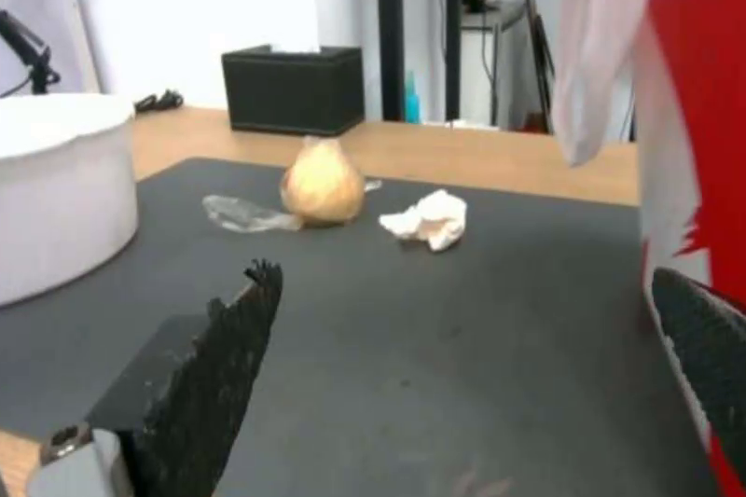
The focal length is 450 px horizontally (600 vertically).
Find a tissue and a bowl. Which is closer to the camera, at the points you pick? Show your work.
Tissue: pixel (427, 219), depth ≈ 42.8 cm
Bowl: pixel (51, 186), depth ≈ 35.1 cm
Comparison: 35.1 < 42.8
Closer to the camera: bowl
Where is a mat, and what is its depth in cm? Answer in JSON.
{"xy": [434, 337], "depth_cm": 34.1}
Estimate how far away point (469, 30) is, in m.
1.75
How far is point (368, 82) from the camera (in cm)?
101.2
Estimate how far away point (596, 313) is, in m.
0.36
